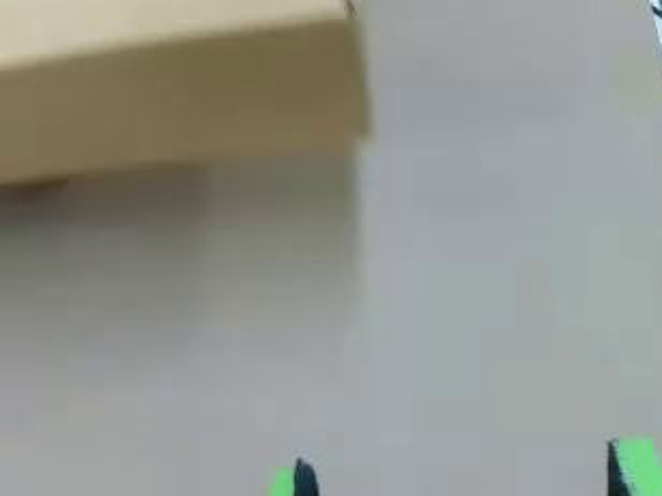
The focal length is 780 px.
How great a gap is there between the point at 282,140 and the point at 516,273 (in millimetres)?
188

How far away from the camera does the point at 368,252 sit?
454mm

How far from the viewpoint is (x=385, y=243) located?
1.496ft

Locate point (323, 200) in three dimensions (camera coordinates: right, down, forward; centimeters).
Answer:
(-0.5, -2.8, 46.4)

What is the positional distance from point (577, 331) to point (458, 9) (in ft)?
0.759

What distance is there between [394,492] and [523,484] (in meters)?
0.073

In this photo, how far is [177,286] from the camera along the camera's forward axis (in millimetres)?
447

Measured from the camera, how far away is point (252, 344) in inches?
17.19

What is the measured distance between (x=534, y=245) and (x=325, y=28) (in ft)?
0.797

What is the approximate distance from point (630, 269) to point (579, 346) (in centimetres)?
6.1

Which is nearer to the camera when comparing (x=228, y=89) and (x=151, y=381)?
(x=228, y=89)

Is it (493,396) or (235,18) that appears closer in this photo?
(235,18)

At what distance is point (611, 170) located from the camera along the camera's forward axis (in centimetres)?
47.4

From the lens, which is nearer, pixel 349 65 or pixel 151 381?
pixel 349 65

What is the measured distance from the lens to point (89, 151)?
0.334 meters

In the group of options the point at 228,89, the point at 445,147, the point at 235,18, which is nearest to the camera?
the point at 235,18

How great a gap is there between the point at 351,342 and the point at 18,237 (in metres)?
0.214

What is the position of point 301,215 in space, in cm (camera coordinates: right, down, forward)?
(-1.7, -1.9, 46.1)

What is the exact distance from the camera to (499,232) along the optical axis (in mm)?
459

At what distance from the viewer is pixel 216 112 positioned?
0.310 m

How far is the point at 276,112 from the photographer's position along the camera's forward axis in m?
0.310

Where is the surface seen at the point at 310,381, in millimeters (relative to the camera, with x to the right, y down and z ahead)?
(-12, 74, 431)

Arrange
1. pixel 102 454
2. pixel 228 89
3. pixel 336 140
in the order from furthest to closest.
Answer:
pixel 102 454
pixel 336 140
pixel 228 89
